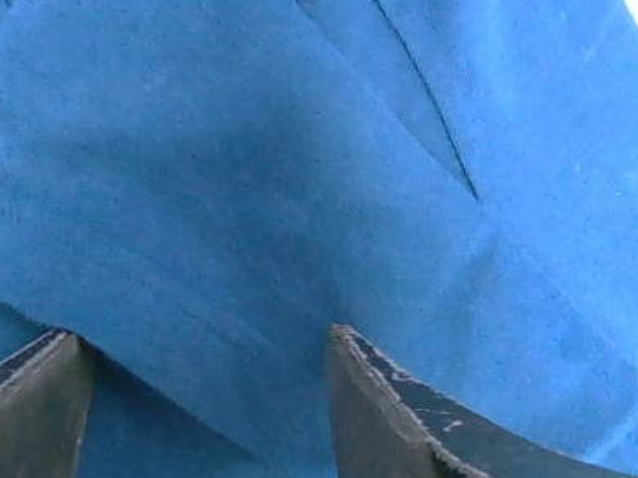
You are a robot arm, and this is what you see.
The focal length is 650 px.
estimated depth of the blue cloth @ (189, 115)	15.1 centimeters
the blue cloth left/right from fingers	0.5 centimeters left
